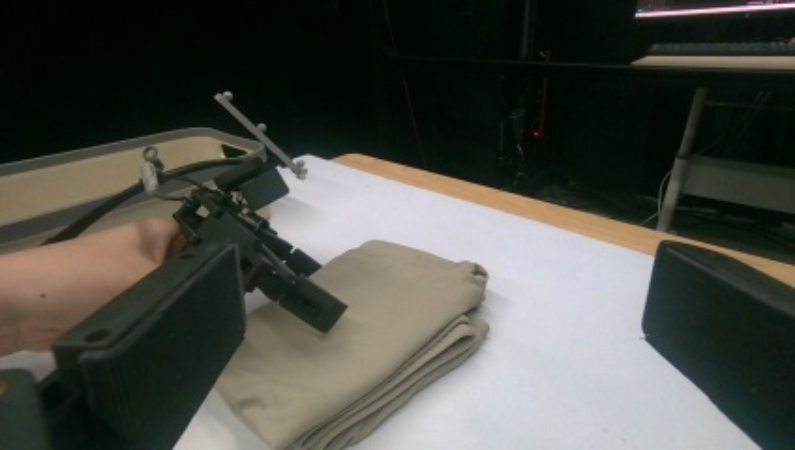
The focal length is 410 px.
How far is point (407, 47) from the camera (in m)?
1.85
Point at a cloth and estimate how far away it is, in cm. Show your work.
Position in the image: (394, 329)
Opposite edges: (247, 422), (454, 263)
Apparent size = sqrt((454 - 247)^2 + (422 - 263)^2) = 261 px
Physical size ≈ 19.3 cm
Distance = focal length * physical size / apparent size = 410 * 19.3 / 261 = 30.3 cm
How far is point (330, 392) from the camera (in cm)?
23.6
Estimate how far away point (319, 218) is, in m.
0.50
